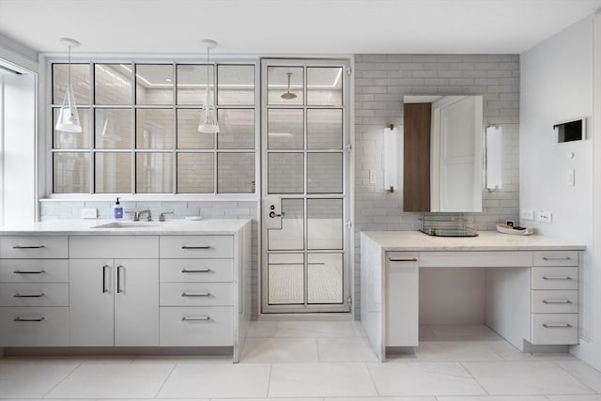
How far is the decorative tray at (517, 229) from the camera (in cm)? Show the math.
Edge pixels: (496, 228), (533, 232)
Real span ≈ 33.5 cm
Span in pixels = √((533 - 496)² + (232 - 228)²) = 37 px
Focal length ≈ 370 px
Distance = focal length · real span / span in pixels = 370 · 33.5 / 37 = 335.0 cm
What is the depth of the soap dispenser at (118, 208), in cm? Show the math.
Edge pixels: (118, 197), (118, 219)
Real span ≈ 20.1 cm
Span in pixels = 219 - 197 = 22 px
Distance = focal length · real span / span in pixels = 370 · 20.1 / 22 = 338.0 cm
